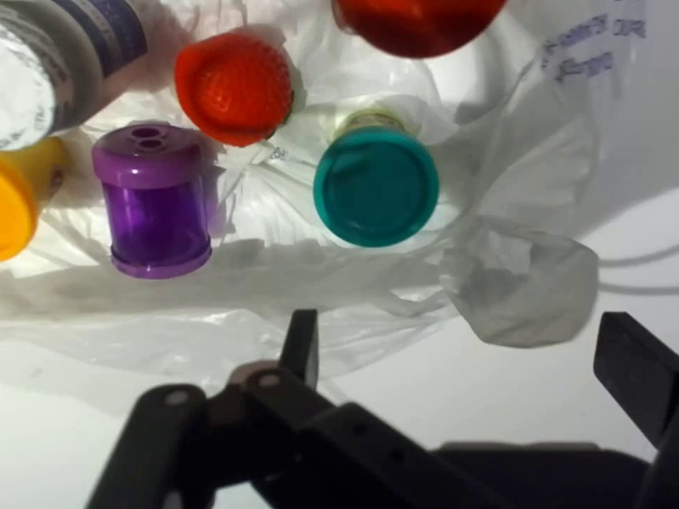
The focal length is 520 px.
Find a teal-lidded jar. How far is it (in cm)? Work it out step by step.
Pixel: (375, 186)
Endpoints: (328, 229), (417, 140)
Apparent span = sqrt((417 - 328)**2 + (229 - 140)**2) = 126 px
Real span ~ 5.0 cm
Distance = focal length * real span / apparent span = 520 * 5.0 / 126 = 20.6 cm
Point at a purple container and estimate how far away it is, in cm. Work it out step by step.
Pixel: (154, 204)
Endpoints: (144, 122), (174, 277)
Apparent span = sqrt((174 - 144)**2 + (277 - 122)**2) = 158 px
Real span ~ 6.9 cm
Distance = focal length * real span / apparent span = 520 * 6.9 / 158 = 22.7 cm
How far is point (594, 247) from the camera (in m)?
0.301
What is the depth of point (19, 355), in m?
0.326
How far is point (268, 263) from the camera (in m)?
0.278
